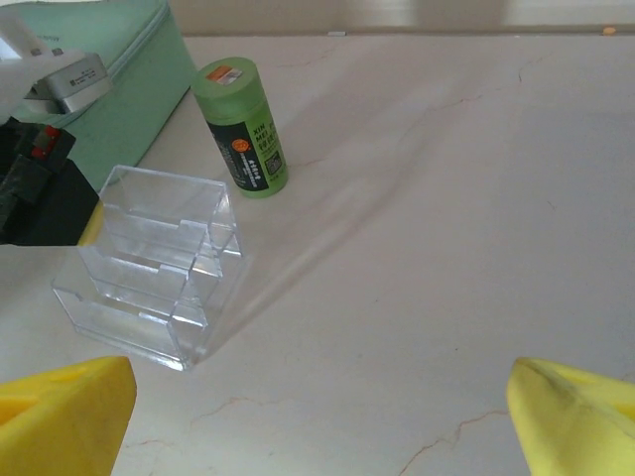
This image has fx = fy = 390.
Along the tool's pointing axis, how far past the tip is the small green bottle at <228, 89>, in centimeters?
21.7

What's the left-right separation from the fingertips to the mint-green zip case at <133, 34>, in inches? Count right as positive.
-7.3

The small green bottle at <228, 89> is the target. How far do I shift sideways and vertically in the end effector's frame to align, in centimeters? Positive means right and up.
-6.4, 4.3

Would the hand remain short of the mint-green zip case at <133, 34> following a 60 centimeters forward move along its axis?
Nope

